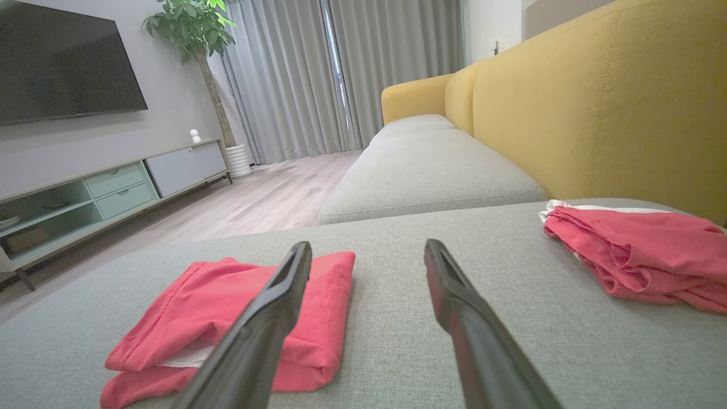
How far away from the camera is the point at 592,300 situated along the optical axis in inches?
9.24

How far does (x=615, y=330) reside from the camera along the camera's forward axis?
206 mm

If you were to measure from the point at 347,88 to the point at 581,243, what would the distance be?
366.6 cm

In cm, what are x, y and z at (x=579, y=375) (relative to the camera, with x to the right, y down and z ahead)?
(14.6, 10.0, 18.3)

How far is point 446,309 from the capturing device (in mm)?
83

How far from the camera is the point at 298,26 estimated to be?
10.703ft

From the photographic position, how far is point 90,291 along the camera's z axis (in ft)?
1.410

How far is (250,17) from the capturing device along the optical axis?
10.821ft

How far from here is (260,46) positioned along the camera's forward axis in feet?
11.200

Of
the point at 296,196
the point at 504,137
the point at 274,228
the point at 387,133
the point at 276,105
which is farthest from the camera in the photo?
the point at 276,105

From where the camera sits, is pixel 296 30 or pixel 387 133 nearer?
pixel 387 133

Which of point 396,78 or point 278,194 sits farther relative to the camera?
point 396,78

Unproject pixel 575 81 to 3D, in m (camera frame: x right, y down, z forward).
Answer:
(0.406, -0.280, 0.522)

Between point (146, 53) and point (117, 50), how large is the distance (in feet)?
1.308

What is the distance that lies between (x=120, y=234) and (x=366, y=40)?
3117 mm

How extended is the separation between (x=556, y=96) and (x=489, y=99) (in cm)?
60.2

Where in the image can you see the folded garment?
(227, 317)

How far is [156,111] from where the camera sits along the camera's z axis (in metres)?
2.573
